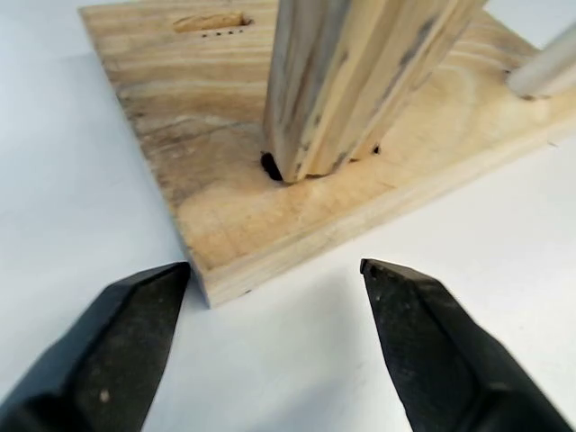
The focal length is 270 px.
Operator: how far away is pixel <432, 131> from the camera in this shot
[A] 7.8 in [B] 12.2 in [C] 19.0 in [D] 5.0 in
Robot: [D] 5.0 in
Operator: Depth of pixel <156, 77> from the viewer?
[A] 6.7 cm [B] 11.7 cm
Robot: [B] 11.7 cm
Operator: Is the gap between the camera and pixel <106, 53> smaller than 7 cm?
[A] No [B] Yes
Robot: [A] No
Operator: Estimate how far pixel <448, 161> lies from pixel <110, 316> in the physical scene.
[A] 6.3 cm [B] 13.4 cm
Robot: [B] 13.4 cm
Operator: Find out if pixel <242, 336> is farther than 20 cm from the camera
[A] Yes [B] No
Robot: [B] No
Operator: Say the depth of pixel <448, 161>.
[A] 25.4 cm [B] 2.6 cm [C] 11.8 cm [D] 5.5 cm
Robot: [C] 11.8 cm
